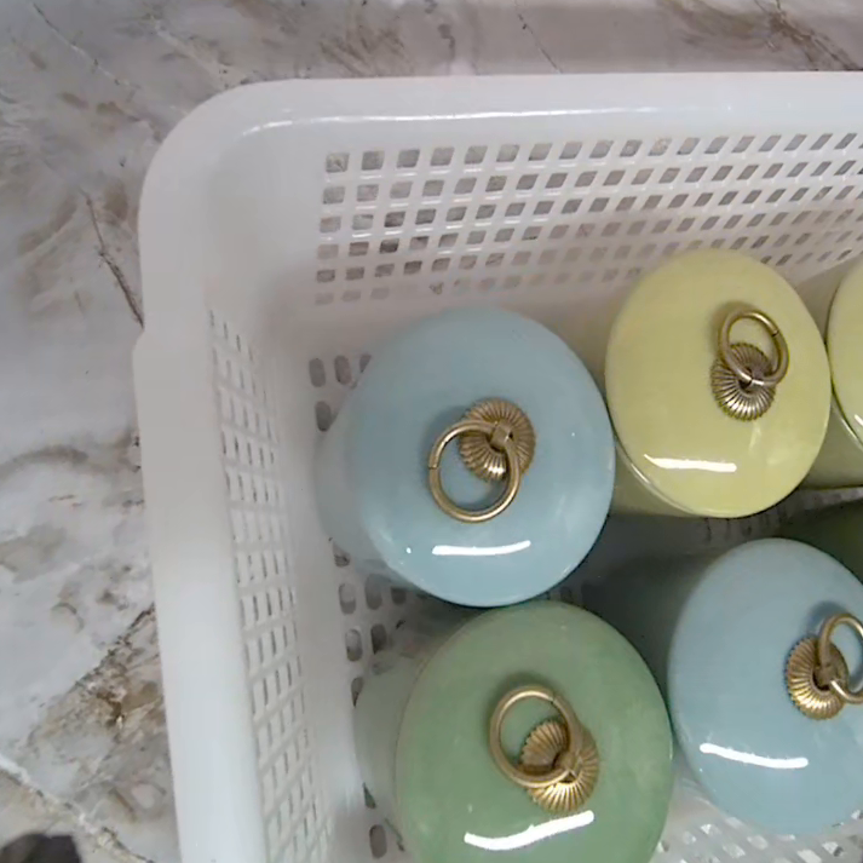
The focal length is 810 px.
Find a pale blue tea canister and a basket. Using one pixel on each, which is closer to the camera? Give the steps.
Pale blue tea canister: pixel (461, 477), depth ~ 20.9 cm
Basket: pixel (340, 205), depth ~ 24.3 cm
Comparison: 20.9 < 24.3
Closer: pale blue tea canister
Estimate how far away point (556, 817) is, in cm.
19.9
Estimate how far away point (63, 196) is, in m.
0.294
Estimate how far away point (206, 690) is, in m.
0.183
